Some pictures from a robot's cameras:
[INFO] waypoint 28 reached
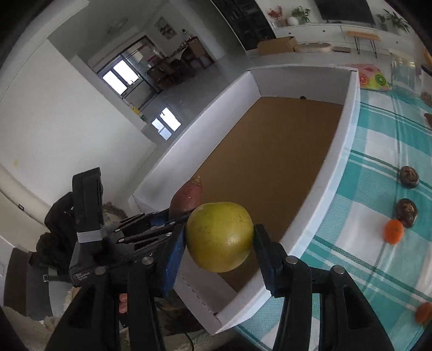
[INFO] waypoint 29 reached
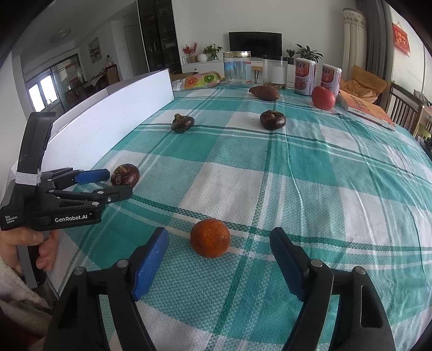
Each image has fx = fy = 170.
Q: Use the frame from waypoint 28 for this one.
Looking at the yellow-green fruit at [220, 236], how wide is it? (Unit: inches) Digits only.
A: 1.8
